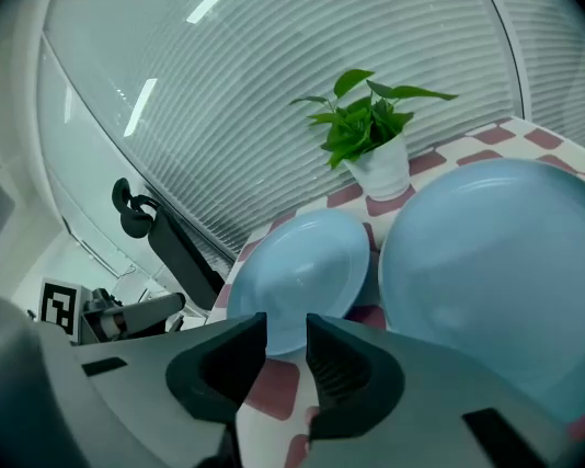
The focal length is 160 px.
measured depth of point (192, 94) ... 29.3 cm
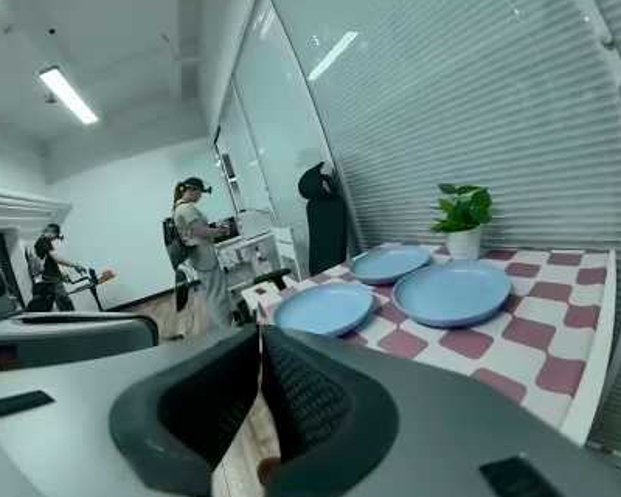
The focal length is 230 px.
measured depth of point (201, 123) ... 344.7 cm
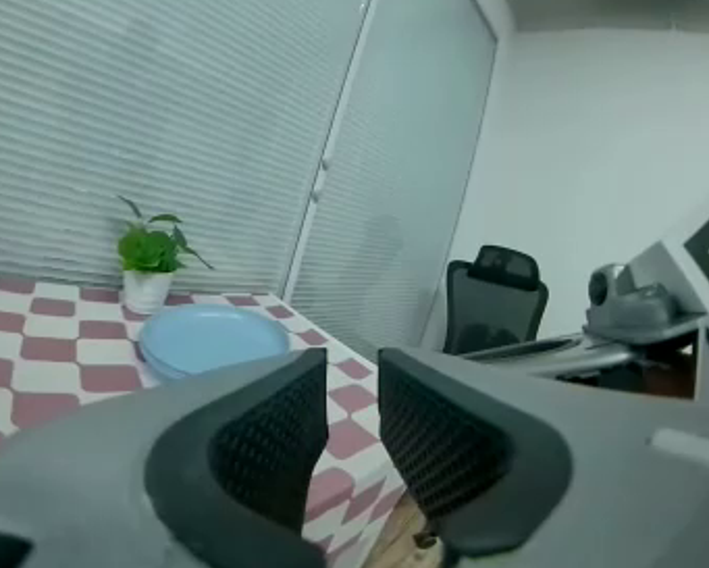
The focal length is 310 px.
measured depth of point (113, 369) ... 40.9 cm
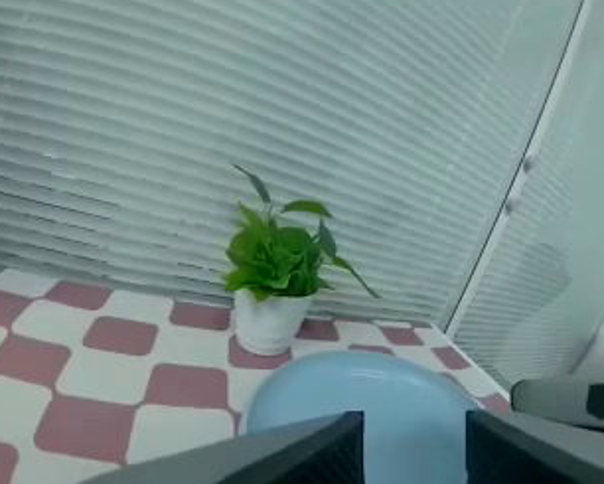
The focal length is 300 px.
measured depth of point (537, 433) ... 5.7 cm
